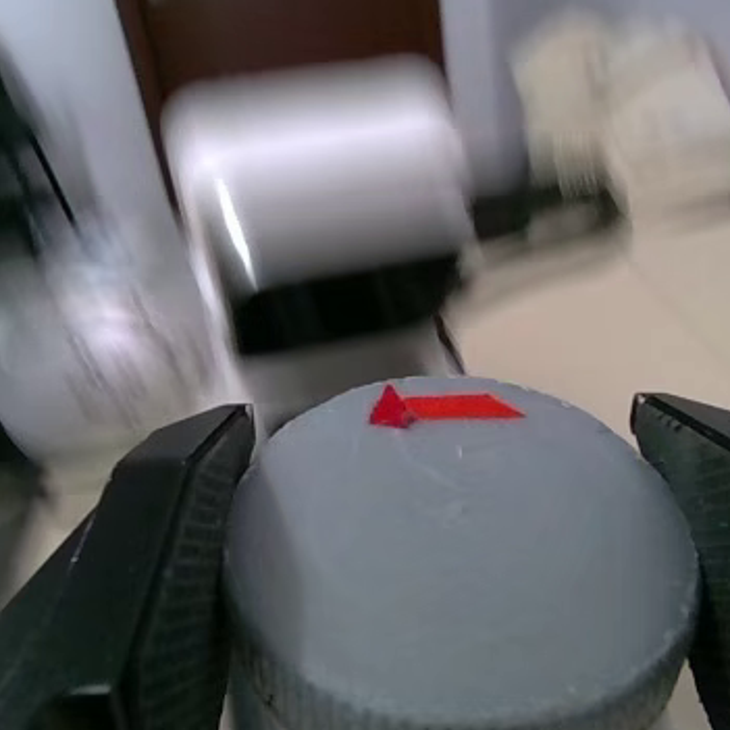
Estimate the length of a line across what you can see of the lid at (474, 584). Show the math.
Physical size ≈ 4.4 cm
Endpoints: (229, 584), (697, 584)
Apparent size = 697 − 229 = 468 px
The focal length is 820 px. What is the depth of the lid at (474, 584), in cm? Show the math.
Depth = focal length × physical size ÷ apparent size = 820 × 4.4 ÷ 468 = 7.7 cm
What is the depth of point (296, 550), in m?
0.08
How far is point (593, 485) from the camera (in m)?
0.08
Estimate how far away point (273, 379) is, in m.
0.13
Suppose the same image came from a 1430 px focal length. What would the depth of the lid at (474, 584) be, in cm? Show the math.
Depth = focal length × physical size ÷ apparent size = 1430 × 4.4 ÷ 468 = 13.4 cm
